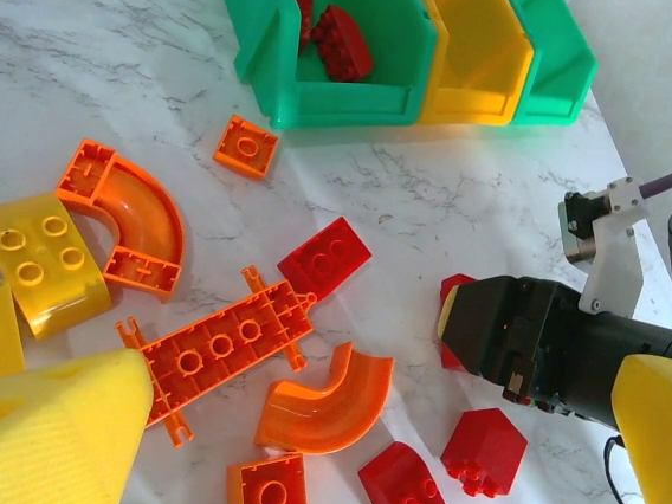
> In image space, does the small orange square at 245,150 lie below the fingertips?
No.
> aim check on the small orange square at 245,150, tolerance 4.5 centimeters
no
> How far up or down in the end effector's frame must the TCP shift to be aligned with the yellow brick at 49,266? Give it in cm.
Move 3.7 centimeters down.
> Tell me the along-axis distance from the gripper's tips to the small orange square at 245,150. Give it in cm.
Approx. 20.4 centimeters.
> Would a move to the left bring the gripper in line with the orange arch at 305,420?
yes
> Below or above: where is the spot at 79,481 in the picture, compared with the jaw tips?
In the picture, the spot at 79,481 is below the jaw tips.
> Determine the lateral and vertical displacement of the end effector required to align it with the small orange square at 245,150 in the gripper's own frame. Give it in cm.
It's 8.6 centimeters left and 2.5 centimeters down.
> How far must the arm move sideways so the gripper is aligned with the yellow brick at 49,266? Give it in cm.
Approximately 14.3 centimeters left.
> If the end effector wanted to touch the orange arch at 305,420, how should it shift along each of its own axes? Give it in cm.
The gripper should go 4.0 centimeters left, 13.2 centimeters down and 9.3 centimeters forward.
